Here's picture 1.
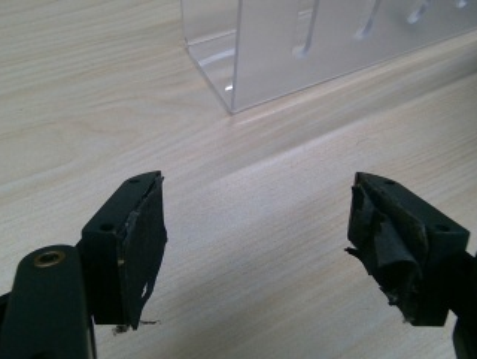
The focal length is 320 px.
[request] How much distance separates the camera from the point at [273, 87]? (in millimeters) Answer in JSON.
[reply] {"estimate_mm": 179}
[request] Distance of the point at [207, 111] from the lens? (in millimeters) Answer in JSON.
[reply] {"estimate_mm": 184}
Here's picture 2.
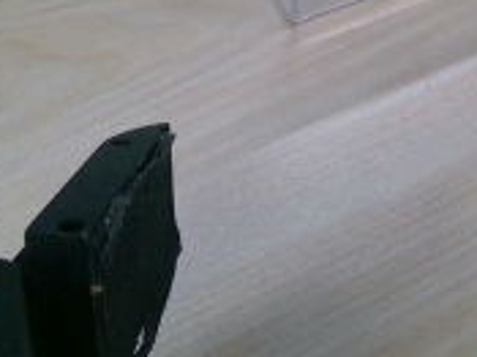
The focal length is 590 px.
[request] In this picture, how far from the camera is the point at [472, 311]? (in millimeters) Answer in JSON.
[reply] {"estimate_mm": 136}
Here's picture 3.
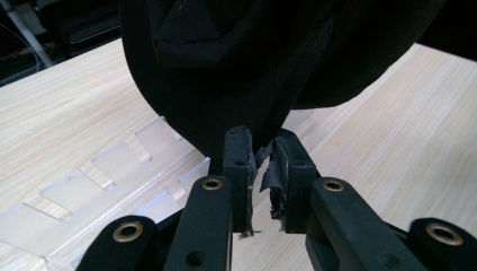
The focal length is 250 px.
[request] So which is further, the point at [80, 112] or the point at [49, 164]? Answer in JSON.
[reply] {"estimate": "point at [80, 112]"}
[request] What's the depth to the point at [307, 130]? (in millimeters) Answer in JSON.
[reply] {"estimate_mm": 291}
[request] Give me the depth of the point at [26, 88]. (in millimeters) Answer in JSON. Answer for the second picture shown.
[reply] {"estimate_mm": 172}
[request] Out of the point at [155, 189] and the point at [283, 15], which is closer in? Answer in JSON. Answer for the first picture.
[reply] {"estimate": "point at [155, 189]"}
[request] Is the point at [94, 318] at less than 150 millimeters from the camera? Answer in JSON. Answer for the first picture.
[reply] {"estimate": true}
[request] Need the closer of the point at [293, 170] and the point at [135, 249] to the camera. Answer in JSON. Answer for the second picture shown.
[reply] {"estimate": "point at [135, 249]"}
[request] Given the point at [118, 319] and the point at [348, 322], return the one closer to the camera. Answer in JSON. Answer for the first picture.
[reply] {"estimate": "point at [118, 319]"}
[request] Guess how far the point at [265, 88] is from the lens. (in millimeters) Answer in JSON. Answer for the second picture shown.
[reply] {"estimate_mm": 169}
